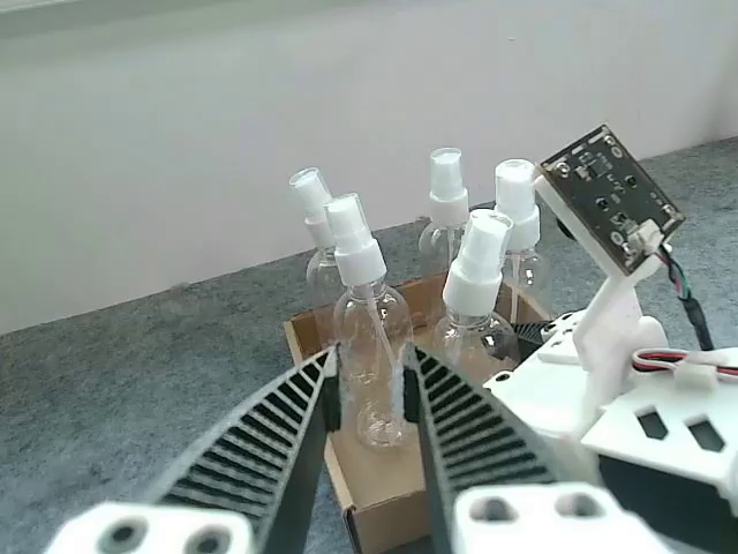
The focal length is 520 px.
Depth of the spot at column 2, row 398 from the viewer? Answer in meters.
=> 0.385 m
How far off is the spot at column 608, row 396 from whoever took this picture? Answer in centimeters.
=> 17.6 cm
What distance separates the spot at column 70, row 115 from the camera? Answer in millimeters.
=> 384 mm
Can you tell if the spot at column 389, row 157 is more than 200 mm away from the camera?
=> yes
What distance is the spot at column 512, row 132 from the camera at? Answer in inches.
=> 19.8 in
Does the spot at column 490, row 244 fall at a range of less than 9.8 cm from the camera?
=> no
